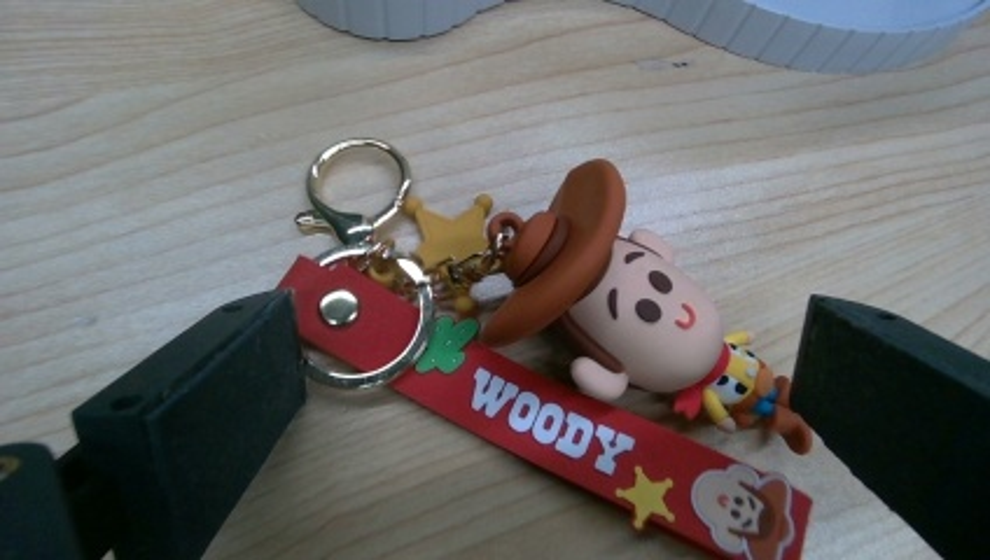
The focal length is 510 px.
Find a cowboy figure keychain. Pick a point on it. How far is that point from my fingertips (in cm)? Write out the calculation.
Where the fingertips would meet: pixel (538, 314), depth ≈ 11.4 cm
Cowboy figure keychain: pixel (734, 507), depth ≈ 8.8 cm
Ahead = object depth - fingertip depth = 8.8 - 11.4 = -2.6 cm
Right of the fingertips ≈ 3.2 cm
Down from the fingertips ≈ 3.2 cm
Distance = √(ahead² + right² + down²) = √((-2.6)² + 3.2² + 3.2²) = 5.2 cm
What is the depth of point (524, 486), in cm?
9.8
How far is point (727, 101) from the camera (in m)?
0.15
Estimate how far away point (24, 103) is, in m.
0.12
